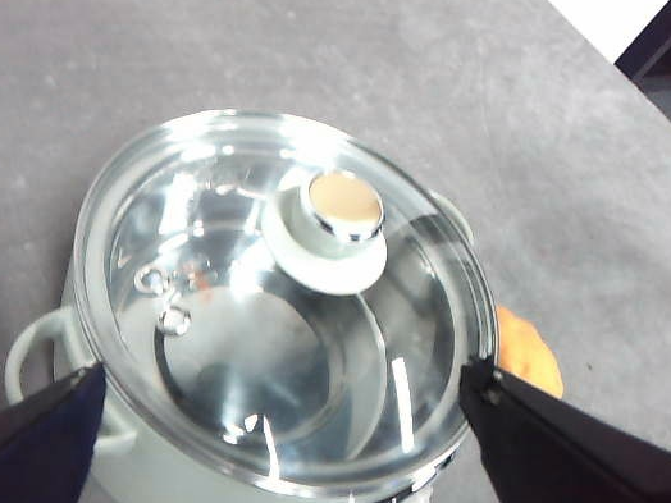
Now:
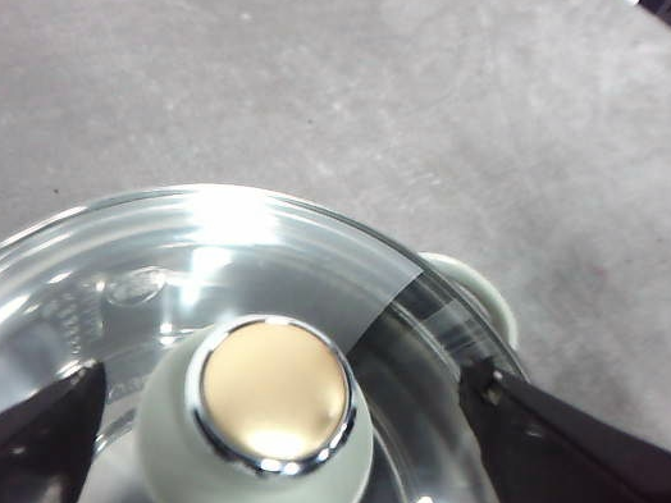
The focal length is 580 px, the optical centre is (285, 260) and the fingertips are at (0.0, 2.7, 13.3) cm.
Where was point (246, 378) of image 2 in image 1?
[331, 200]
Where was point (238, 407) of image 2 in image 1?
[328, 211]
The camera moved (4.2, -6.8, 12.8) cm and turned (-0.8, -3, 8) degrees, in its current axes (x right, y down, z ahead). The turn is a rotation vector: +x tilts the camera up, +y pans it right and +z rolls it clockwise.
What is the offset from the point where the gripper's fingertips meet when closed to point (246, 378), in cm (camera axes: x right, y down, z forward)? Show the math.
Same point in image 1: (331, 200)
Lens distortion: small
With the camera's turn undone = (331, 200) rotated by (0.8, 3, -8) degrees = (352, 184)
Parallax in y = 184 - 378 = -194 px
Pixels from centre = 184 - 260 = -76 px
Depth = (focal length * move down - pixels from centre * move ahead) / parallax = (580 * (-6.8) - (-76) * 12.8) / (-194) = (-3944 - (-972.8)) / (-194) = -2971.2 / (-194) = 15.3 cm
Right of the camera = (x - centre x) * depth / focal length = (246 - 285) * 15.3 / 580 = -1.0 cm
Down from the camera = (y - centre y) * depth / focal length = (378 - 260) * 15.3 / 580 = 3.1 cm
From the fingertips = (right, down, depth) - fingertips = (-1.0, 3.1, 15.3) - (0.0, 2.7, 13.3) = (-1.0, 0.4, 2.0) cm
Between the fingers? no
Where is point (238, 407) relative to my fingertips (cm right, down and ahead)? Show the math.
Same point in image 1: (328, 211)
Lens distortion: small
With the camera's turn undone = (328, 211) rotated by (0.8, 3, -8) degrees = (351, 195)
Parallax in y = 195 - 407 = -212 px
Pixels from centre = 195 - 260 = -65 px
Depth = (focal length * move down - pixels from centre * move ahead) / parallax = (580 * (-6.8) - (-65) * 12.8) / (-212) = (-3944 - (-832)) / (-212) = -3112 / (-212) = 14.7 cm
Right of the camera = (x - centre x) * depth / focal length = (238 - 285) * 14.7 / 580 = -1.2 cm
Down from the camera = (y - centre y) * depth / focal length = (407 - 260) * 14.7 / 580 = 3.7 cm
From the fingertips = (right, down, depth) - fingertips = (-1.2, 3.7, 14.7) - (0.0, 2.7, 13.3) = (-1.2, 1.0, 1.4) cm
Between the fingers? maybe
